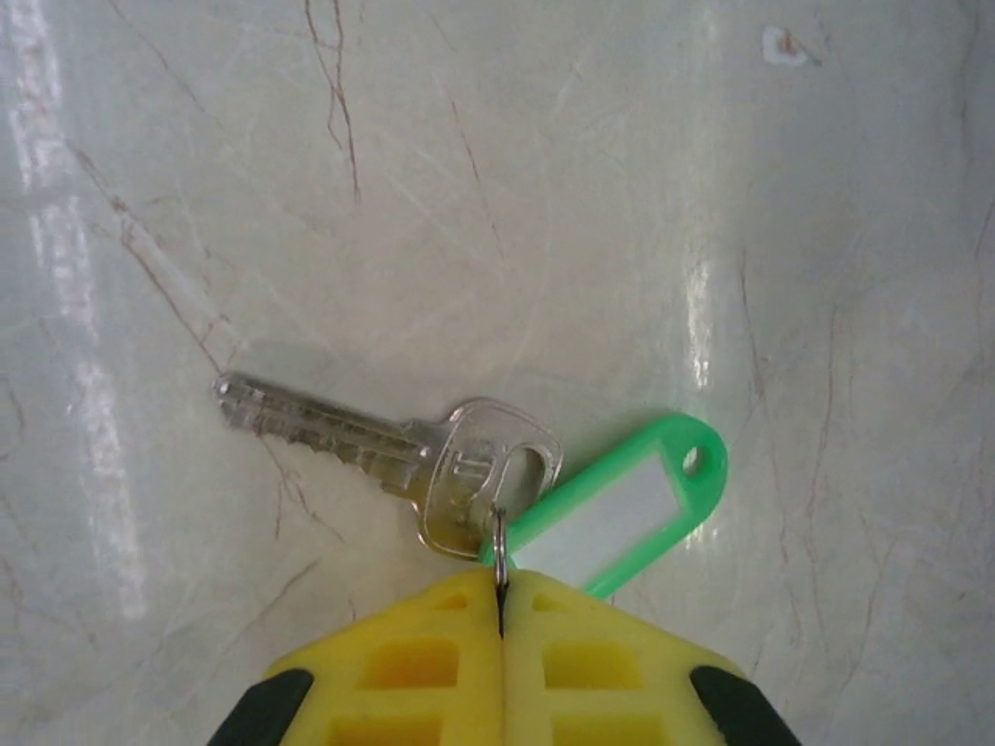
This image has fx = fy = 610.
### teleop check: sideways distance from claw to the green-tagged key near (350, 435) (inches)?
0.9 left

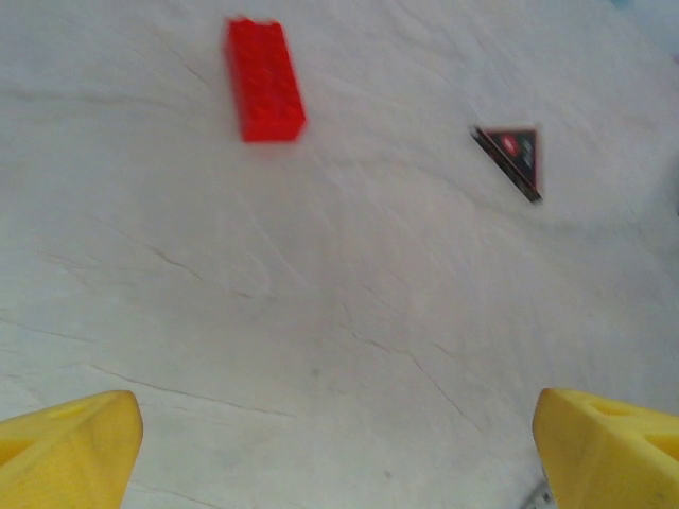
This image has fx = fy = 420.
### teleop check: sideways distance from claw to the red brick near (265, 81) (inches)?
1.4 left

